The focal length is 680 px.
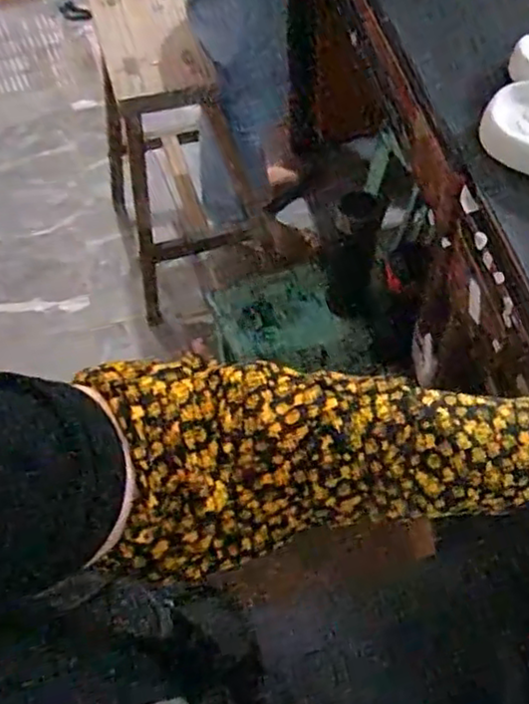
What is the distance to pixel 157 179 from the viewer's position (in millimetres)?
1636

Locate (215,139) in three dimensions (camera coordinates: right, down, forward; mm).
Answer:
(-101, -479, 1562)

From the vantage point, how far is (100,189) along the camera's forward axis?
172.5cm

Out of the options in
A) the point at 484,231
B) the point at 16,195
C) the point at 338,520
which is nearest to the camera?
the point at 338,520

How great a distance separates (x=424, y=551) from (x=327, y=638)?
0.087m

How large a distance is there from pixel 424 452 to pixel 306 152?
130.4 cm

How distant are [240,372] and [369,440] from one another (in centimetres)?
7.5

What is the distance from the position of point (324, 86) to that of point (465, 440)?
1171mm

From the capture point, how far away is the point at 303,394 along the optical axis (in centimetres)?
35.5

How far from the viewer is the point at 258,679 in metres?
0.449

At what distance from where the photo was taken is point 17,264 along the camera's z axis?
1.640 metres

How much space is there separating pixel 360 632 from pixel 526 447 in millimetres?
195

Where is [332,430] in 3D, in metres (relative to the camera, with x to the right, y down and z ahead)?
(0.036, 0.041, 0.346)

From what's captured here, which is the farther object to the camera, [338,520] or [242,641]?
[242,641]

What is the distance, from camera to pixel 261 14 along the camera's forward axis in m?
1.143

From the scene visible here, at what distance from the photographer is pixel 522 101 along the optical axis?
507 mm

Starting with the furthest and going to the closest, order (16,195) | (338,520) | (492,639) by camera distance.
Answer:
(16,195), (492,639), (338,520)

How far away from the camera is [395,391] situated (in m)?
0.354

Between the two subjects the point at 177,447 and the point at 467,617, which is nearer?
the point at 177,447

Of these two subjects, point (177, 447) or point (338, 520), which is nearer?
point (177, 447)

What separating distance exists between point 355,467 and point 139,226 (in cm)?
128.2

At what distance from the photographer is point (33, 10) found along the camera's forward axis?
8.050ft

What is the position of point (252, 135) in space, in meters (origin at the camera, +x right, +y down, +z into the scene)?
(-0.018, -0.473, 1.504)
